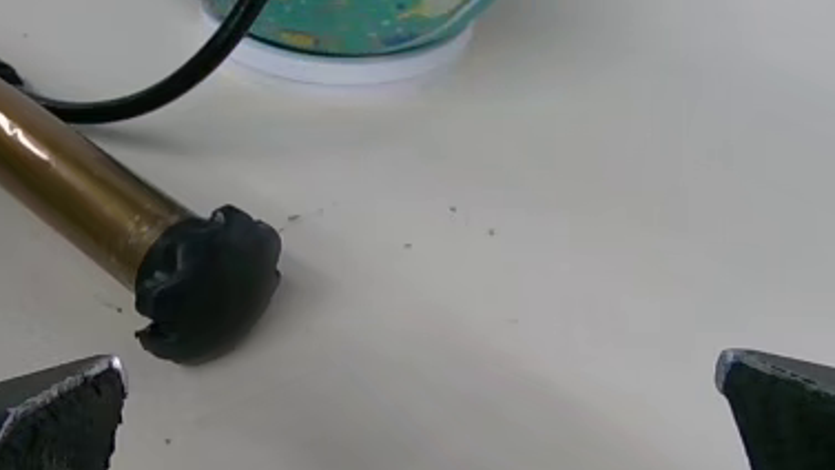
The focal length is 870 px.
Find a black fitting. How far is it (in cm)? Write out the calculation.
Location: (204, 282)
Edge pixels: (165, 358), (242, 213)
Size in pixels = √((242 - 165)² + (358 - 213)²) = 164 px
True size ≈ 4.4 cm
Depth = focal length · true size / size in pixels = 870 · 4.4 / 164 = 23.3 cm
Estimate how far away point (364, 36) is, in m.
0.31
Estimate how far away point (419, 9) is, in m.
0.30
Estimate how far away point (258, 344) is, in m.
0.25
